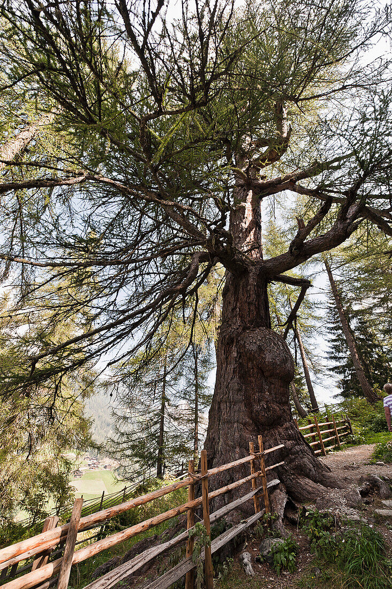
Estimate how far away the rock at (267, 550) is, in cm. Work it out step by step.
Edges: (281, 538), (266, 560)
Physical size ≈ 28.3 cm
Apparent size = √((281 − 266)² + (560 − 538)²) = 27 px
Focal length ≈ 270 px
Depth = focal length × physical size ÷ apparent size = 270 × 28.3 ÷ 27 = 283.0 cm
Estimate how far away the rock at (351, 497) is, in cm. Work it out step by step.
Edges: (353, 488), (353, 508)
Physical size ≈ 26.2 cm
Apparent size = 508 − 488 = 20 px
Depth = focal length × physical size ÷ apparent size = 270 × 26.2 ÷ 20 = 353.7 cm
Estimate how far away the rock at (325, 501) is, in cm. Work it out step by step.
Edges: (315, 504), (333, 500)
Physical size ≈ 21.9 cm
Apparent size = √((333 − 315)² + (504 − 500)²) = 18 px
Depth = focal length × physical size ÷ apparent size = 270 × 21.9 ÷ 18 = 328.5 cm
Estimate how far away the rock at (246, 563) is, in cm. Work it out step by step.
Edges: (245, 551), (249, 575)
Physical size ≈ 24.7 cm
Apparent size = √((249 − 245)² + (575 − 551)²) = 24 px
Depth = focal length × physical size ÷ apparent size = 270 × 24.7 ÷ 24 = 277.9 cm
